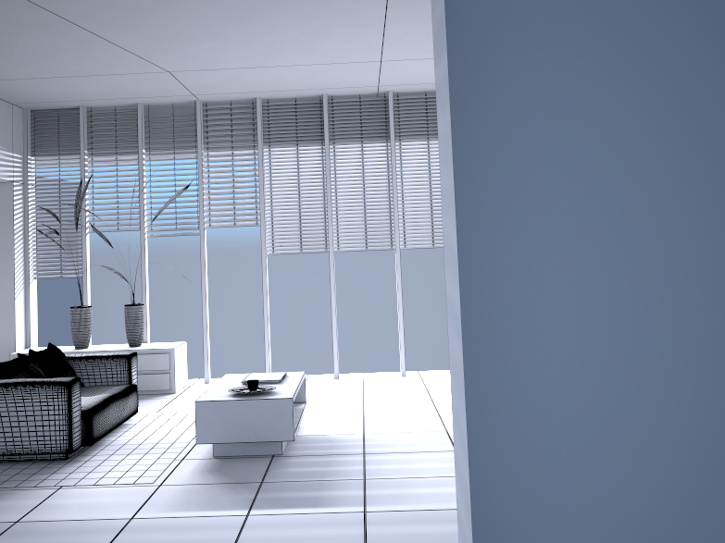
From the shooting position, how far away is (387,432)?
20.1ft

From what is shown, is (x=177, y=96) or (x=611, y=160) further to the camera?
(x=177, y=96)

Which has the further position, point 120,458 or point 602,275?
point 120,458

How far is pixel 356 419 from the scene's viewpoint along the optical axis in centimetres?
663

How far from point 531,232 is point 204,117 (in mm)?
6847

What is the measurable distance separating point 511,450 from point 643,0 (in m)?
1.45

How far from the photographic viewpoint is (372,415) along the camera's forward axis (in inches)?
266

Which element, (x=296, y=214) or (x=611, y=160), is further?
(x=296, y=214)

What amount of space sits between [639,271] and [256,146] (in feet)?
22.1

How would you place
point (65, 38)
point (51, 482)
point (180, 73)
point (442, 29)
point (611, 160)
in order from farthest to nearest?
point (180, 73) → point (65, 38) → point (51, 482) → point (611, 160) → point (442, 29)

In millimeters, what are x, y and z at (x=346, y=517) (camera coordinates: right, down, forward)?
(-83, 1228, 4226)

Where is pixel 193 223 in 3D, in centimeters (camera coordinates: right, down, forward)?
(-184, -53, 883)

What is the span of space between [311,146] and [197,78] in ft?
5.39

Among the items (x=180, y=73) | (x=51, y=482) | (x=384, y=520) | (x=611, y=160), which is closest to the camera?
(x=611, y=160)

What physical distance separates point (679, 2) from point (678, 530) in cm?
161

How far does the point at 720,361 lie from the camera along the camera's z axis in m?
2.55

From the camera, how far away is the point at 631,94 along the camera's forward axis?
8.31 ft

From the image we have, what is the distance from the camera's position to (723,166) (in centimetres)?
254

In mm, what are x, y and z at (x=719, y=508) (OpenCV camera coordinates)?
(1065, 702, 2563)

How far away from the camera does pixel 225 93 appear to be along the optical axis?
8.43 meters

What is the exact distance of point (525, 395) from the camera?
8.38 ft

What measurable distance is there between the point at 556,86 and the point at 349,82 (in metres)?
5.85

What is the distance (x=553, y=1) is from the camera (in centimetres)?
253
